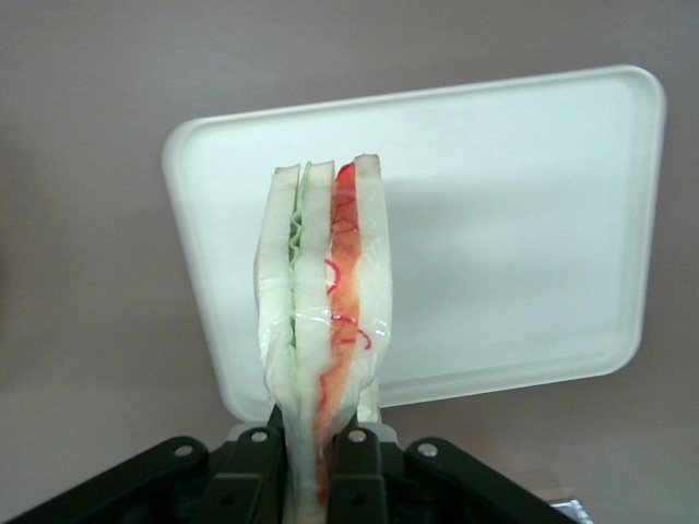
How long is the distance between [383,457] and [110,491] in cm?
6.6

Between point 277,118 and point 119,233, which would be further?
point 119,233

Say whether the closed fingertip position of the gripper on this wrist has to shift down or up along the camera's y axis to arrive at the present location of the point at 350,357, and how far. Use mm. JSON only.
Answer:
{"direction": "up", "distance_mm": 23}

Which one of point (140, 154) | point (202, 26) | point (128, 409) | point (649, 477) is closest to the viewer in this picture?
point (202, 26)

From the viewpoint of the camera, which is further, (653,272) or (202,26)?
(653,272)

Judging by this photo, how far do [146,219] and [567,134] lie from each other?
1.112ft

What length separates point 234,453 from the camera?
11.0cm

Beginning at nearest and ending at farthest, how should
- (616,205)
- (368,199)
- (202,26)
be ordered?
(368,199), (202,26), (616,205)

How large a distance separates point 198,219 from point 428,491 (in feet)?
0.939

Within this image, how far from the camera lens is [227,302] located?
14.08 inches

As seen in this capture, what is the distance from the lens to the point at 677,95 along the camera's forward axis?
0.328 m

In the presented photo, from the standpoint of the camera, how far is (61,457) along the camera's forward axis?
39.8 cm

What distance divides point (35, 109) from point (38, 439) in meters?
0.293

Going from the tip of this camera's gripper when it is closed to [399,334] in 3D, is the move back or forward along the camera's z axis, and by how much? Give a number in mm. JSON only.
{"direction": "forward", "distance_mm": 212}

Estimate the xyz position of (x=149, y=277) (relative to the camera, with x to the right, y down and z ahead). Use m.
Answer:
(-0.168, 0.008, 0.350)

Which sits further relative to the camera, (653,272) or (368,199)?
(653,272)

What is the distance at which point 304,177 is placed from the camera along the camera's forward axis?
192 mm

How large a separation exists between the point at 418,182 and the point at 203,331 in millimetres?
221

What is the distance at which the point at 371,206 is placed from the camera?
0.566 feet

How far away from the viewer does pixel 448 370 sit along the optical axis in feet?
1.280

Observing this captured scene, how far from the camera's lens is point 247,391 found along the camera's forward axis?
15.16 inches

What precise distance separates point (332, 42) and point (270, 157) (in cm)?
9.5

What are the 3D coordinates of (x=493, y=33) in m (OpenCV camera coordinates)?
(0.103, -0.172, 0.308)

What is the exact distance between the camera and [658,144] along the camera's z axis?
33.7 centimetres

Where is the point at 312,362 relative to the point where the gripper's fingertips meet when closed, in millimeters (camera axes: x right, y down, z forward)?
(-1, -21, -26)

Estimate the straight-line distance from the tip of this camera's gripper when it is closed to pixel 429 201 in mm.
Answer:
220

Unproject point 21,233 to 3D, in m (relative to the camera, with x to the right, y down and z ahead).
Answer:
(-0.261, -0.027, 0.332)
